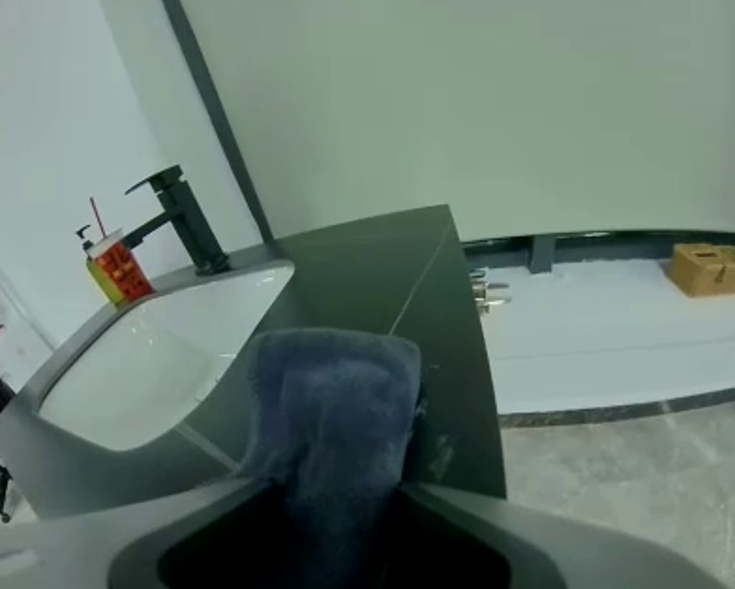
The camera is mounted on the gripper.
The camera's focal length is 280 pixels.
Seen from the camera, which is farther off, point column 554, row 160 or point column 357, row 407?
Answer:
point column 554, row 160
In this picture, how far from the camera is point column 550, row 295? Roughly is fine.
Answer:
68 cm
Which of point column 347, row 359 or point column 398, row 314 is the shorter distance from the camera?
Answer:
point column 347, row 359
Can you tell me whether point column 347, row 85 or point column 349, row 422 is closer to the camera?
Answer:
point column 349, row 422
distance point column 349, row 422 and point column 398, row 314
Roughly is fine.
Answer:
9 cm
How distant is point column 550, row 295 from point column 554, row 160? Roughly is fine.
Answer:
32 cm
